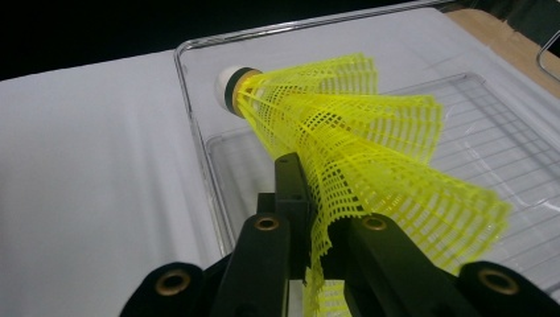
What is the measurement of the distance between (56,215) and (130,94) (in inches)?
4.16

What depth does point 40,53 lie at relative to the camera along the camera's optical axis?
0.351 m

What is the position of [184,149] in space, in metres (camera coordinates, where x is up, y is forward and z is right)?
(0.006, 0.203, -0.067)

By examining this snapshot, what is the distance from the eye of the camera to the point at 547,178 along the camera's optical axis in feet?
0.658

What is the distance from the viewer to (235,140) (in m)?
0.209

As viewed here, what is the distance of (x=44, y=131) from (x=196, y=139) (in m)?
0.110

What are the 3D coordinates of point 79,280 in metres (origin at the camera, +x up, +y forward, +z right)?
(-0.065, 0.152, -0.106)

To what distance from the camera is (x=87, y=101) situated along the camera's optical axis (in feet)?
0.738

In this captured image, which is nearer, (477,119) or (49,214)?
(49,214)

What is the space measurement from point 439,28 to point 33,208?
0.390 meters

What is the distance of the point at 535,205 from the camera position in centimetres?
18.8

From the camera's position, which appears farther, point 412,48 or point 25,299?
point 412,48

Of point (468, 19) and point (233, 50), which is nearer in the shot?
point (233, 50)

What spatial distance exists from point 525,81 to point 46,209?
1.291ft

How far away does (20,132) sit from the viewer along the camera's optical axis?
0.204 meters

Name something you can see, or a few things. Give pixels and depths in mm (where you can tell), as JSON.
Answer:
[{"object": "shuttlecock", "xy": [344, 132]}, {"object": "tray", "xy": [192, 111], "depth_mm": 222}]

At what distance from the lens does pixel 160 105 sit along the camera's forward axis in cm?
22.6

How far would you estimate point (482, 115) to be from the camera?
23.5cm
